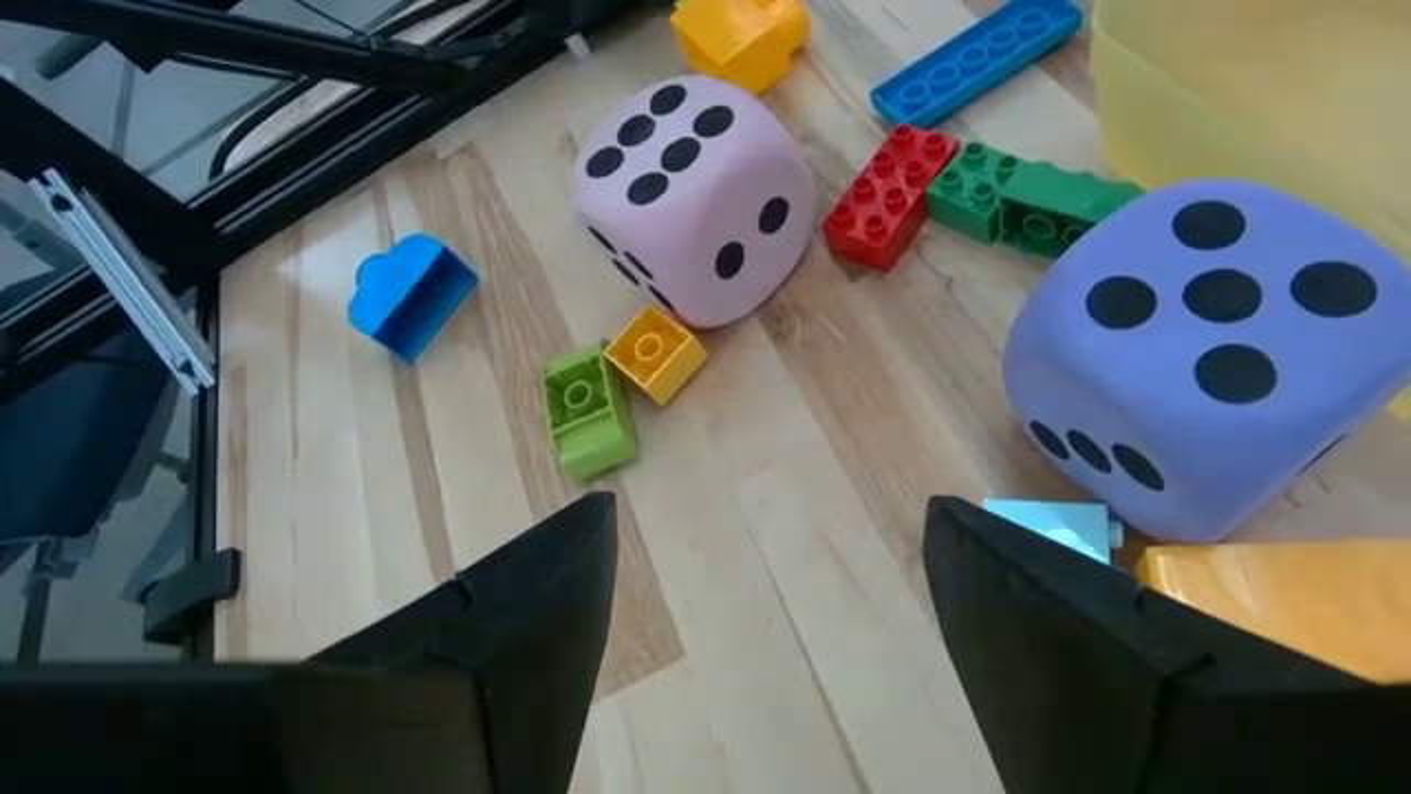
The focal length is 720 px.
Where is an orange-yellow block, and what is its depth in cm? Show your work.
Location: (741, 36)
Edges: (682, 47), (801, 47)
Size in the image = 801 − 682 = 119 px
Real size ≈ 6.6 cm
Distance from the camera = focal length × real size / size in the image = 720 × 6.6 / 119 = 39.9 cm
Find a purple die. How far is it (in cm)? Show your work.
Location: (1207, 349)
Edges: (1107, 221), (1310, 460)
Size in the image = √((1310 − 1107)² + (460 − 221)²) = 314 px
Real size ≈ 8.0 cm
Distance from the camera = focal length × real size / size in the image = 720 × 8.0 / 314 = 18.3 cm
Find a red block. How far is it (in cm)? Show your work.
Location: (874, 221)
Edges: (847, 259), (937, 134)
Size in the image = √((937 − 847)² + (259 − 134)²) = 154 px
Real size ≈ 6.9 cm
Distance from the camera = focal length × real size / size in the image = 720 × 6.9 / 154 = 32.3 cm
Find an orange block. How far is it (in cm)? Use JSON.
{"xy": [1315, 596], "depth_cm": 19.1}
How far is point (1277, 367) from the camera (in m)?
0.17
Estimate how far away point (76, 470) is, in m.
1.01
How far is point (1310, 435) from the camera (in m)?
0.17
